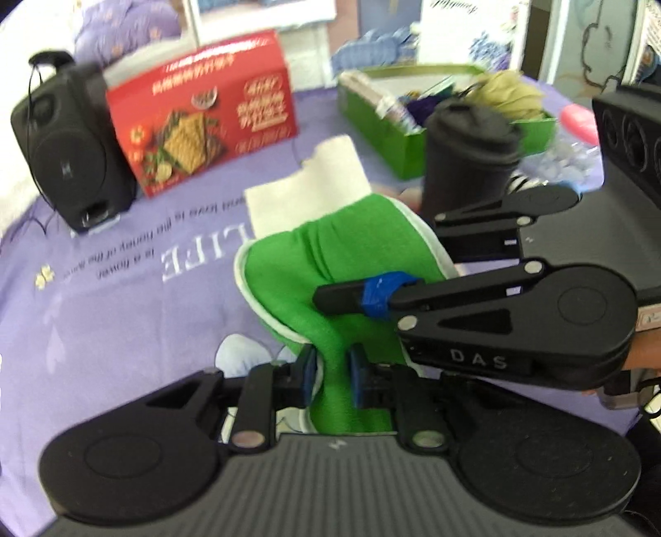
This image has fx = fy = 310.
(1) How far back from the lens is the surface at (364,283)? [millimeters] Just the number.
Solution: 141
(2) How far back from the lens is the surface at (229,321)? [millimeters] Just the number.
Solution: 241
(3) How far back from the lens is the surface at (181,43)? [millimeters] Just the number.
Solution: 311
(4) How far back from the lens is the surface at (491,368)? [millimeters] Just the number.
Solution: 89
